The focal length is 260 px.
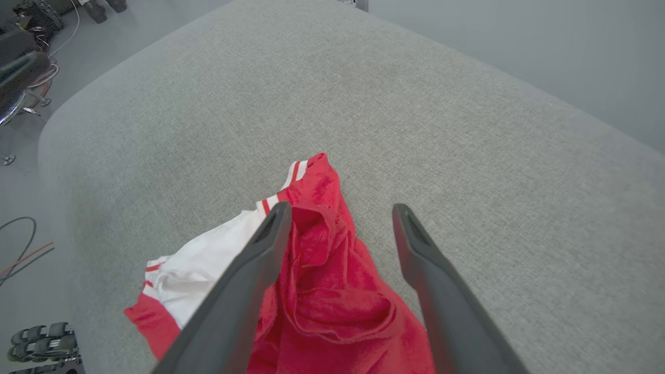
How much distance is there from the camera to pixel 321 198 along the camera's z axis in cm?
17.5

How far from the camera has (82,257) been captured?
24.3cm

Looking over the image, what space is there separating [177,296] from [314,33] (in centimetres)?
33.9

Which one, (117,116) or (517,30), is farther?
(517,30)

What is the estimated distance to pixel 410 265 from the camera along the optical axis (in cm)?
8.4

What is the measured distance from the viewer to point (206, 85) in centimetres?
31.8

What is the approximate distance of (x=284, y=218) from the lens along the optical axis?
98 millimetres

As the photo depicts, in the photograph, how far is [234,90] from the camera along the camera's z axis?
0.302 meters

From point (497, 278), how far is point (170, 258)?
0.223 metres

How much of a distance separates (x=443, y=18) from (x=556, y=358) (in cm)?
57.6

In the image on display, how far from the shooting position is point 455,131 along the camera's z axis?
0.754ft

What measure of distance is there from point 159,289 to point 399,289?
0.525 ft

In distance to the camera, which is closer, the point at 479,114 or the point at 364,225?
the point at 364,225

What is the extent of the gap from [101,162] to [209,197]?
6.84 inches

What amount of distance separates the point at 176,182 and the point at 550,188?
12.93 inches

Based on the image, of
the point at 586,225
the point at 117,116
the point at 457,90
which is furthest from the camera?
the point at 117,116

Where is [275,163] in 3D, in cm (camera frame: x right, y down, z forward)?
(-5.1, -2.0, 23.8)

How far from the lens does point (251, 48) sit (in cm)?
34.4

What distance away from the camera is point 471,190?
19.9 cm

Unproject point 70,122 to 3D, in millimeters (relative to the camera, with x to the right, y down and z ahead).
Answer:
(-370, -88, 348)

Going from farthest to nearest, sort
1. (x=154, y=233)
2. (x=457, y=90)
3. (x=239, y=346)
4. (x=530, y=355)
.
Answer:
(x=457, y=90) > (x=154, y=233) > (x=530, y=355) > (x=239, y=346)

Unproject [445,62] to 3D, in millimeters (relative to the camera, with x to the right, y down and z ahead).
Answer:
(130, -139, 287)

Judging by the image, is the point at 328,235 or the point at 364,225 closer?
the point at 328,235
